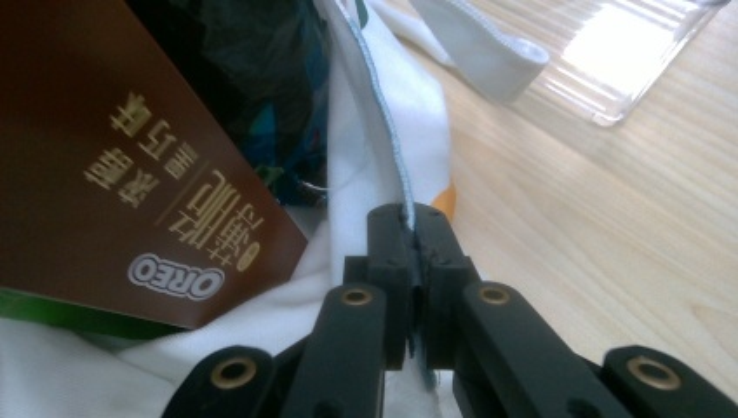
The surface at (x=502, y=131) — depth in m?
0.216 m

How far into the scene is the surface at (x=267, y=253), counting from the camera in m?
0.178 m

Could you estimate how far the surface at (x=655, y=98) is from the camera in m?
0.213 m

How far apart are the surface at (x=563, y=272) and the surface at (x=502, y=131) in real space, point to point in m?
0.084 m

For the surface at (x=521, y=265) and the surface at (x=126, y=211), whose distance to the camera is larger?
the surface at (x=521, y=265)

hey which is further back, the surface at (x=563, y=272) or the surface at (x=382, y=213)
the surface at (x=563, y=272)

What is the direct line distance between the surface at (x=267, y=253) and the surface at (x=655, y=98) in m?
0.229 m

